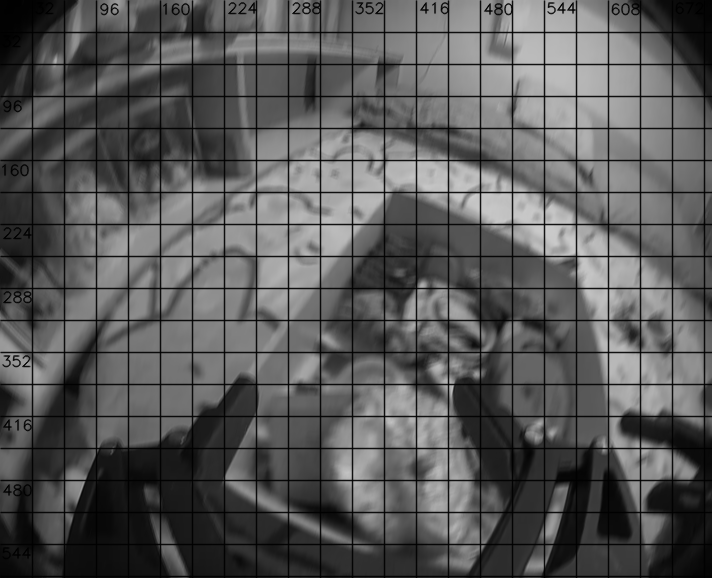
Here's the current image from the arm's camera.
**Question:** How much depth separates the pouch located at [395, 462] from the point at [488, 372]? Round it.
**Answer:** Around 9 cm.

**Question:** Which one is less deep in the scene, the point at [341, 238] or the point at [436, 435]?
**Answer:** The point at [436, 435].

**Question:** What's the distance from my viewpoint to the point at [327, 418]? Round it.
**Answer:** Around 16 cm.

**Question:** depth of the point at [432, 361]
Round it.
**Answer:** Around 22 cm.

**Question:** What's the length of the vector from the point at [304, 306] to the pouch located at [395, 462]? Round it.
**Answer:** Around 11 cm.

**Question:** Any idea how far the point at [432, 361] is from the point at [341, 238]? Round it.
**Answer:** Around 24 cm.

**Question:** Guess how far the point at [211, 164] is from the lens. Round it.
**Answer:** Around 43 cm.

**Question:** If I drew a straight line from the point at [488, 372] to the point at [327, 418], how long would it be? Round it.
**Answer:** Around 15 cm.

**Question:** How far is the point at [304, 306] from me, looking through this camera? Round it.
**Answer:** Around 17 cm.

